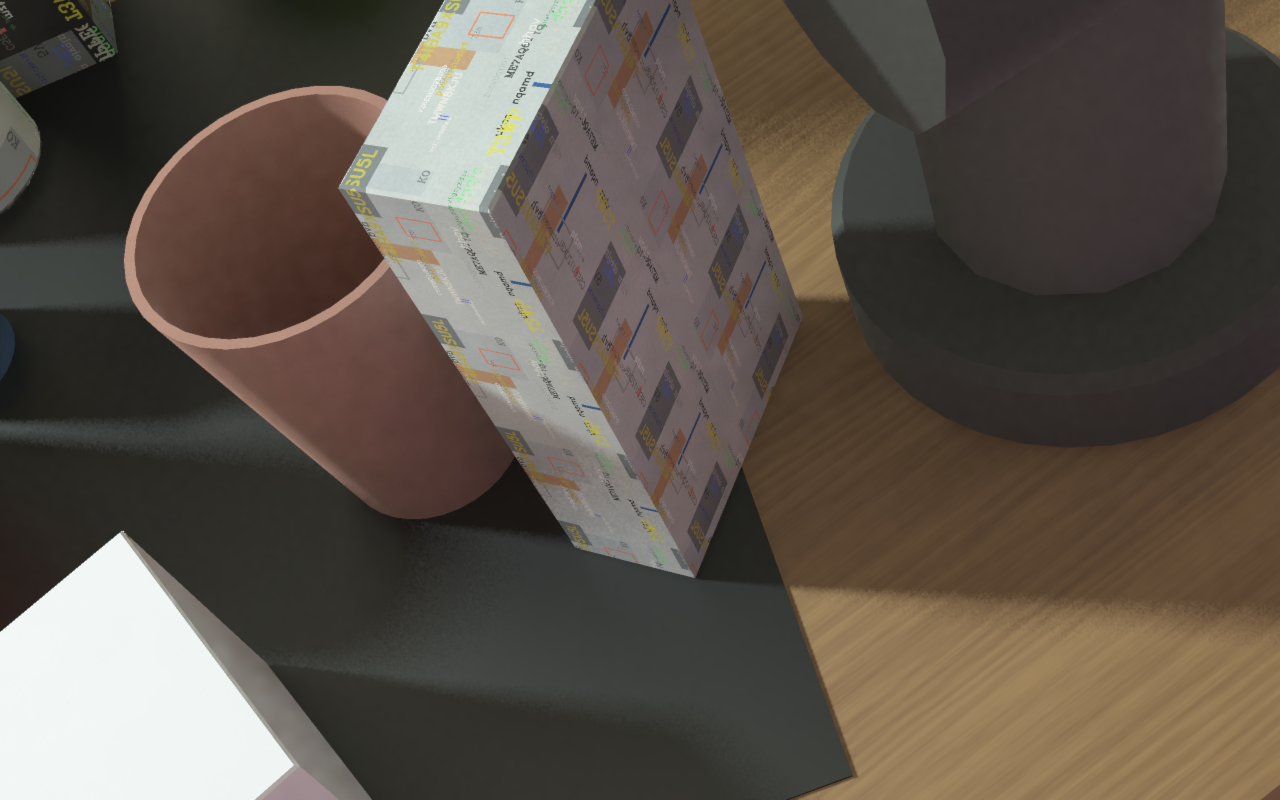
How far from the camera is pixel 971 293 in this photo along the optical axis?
487 millimetres

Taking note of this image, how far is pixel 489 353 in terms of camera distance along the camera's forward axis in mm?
427

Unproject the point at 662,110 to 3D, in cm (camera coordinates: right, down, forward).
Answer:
(0.5, -7.0, 42.9)

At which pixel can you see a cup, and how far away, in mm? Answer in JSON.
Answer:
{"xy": [282, 263], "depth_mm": 524}

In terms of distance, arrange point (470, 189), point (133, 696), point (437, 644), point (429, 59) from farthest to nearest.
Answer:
1. point (437, 644)
2. point (133, 696)
3. point (429, 59)
4. point (470, 189)

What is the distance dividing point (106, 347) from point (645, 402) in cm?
24.9

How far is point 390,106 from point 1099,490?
0.723 feet

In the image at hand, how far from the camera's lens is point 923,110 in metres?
0.387

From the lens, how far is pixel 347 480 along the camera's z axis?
1.714 ft

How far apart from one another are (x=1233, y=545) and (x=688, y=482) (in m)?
0.144

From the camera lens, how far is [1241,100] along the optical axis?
0.497 metres

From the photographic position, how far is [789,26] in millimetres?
609

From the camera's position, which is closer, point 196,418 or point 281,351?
point 281,351

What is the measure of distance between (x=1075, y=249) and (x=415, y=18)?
0.981 ft

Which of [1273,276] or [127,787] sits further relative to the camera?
[1273,276]

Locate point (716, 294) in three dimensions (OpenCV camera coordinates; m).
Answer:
(0.021, -0.028, 0.479)

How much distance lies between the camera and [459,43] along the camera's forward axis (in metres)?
0.396

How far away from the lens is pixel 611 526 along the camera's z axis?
0.493 m
